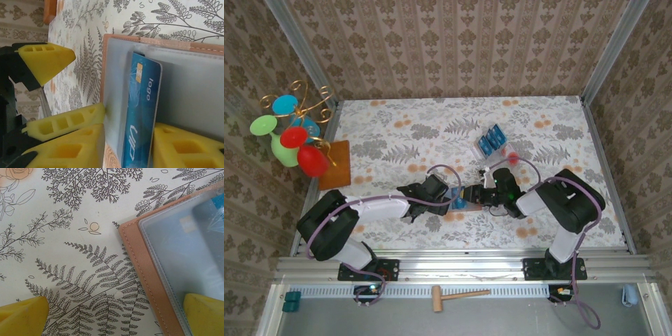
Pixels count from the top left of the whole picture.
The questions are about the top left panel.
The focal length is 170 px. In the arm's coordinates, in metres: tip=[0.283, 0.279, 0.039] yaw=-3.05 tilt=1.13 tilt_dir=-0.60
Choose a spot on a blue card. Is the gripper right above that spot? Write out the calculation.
Blue card: pixel (141, 106)
Going straight down, the gripper lands at: (136, 130)
Offset right in the image ~ 0.006 m
Offset up in the image ~ 0.013 m
Image right, in the arm's axes = (cos(yaw), sin(yaw)) = (cos(-3.05), sin(-3.05)) = (-0.996, -0.091)
Image up, in the arm's axes = (-sin(yaw), cos(yaw)) = (0.091, -0.996)
Move = offset right * image right + offset up * image up = 0.006 * (-0.996, -0.091) + 0.013 * (0.091, -0.996) = (-0.005, -0.013) m
Target = tip + move = (0.283, 0.279) + (-0.005, -0.013) = (0.278, 0.266) m
Distance to move = sqrt((-0.005)**2 + (-0.013)**2) = 0.014 m
Lined up (within 0.02 m)? 0.014 < 0.02, so yes
